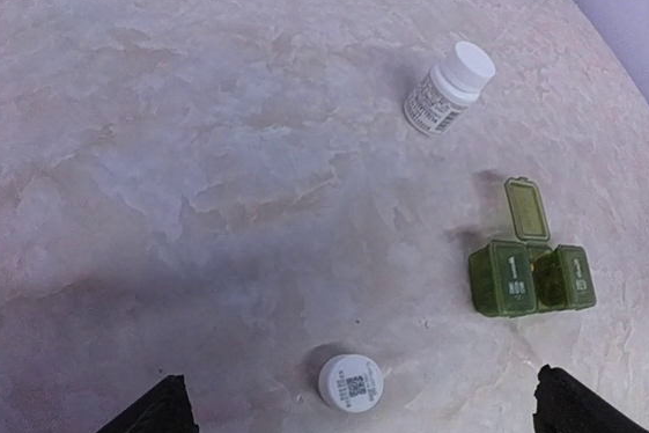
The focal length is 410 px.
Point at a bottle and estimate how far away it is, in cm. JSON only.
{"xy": [451, 87], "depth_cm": 22.4}
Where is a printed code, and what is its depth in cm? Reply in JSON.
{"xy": [355, 384], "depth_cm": 15.8}
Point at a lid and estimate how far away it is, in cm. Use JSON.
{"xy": [523, 193], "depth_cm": 23.9}
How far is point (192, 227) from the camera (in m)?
0.172
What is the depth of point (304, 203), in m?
0.201
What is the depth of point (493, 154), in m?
0.279
